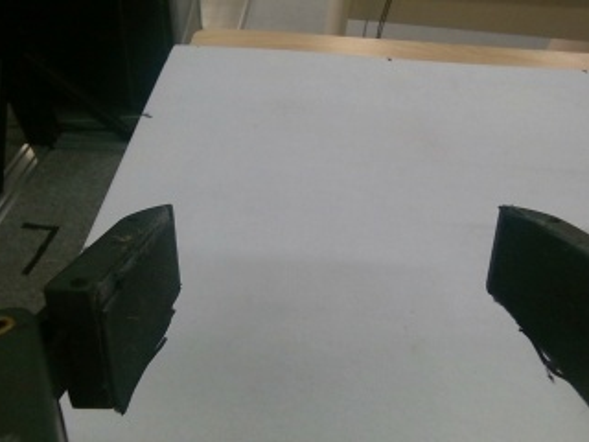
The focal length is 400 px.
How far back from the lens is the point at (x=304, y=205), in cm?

22.9

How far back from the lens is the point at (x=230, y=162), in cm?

25.0

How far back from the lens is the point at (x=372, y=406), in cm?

15.4

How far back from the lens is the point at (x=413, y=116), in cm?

30.9

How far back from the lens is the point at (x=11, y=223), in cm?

109.6

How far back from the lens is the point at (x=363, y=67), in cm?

36.4

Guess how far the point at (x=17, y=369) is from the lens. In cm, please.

5.3

